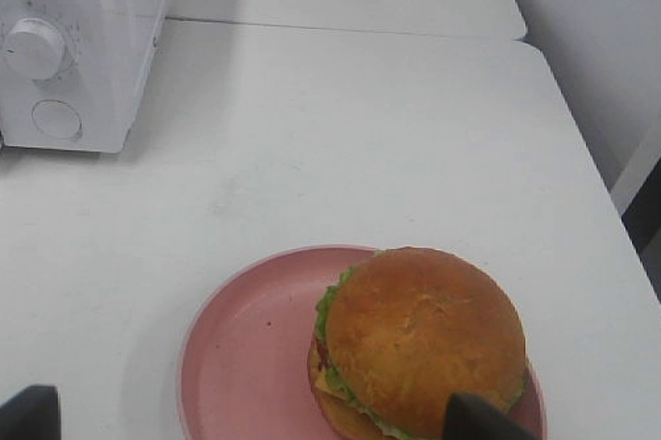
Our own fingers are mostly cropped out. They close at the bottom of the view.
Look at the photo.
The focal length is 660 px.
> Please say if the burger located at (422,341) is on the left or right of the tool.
right
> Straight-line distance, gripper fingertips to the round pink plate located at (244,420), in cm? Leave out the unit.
26.6
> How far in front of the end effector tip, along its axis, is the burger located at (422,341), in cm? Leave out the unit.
17.5
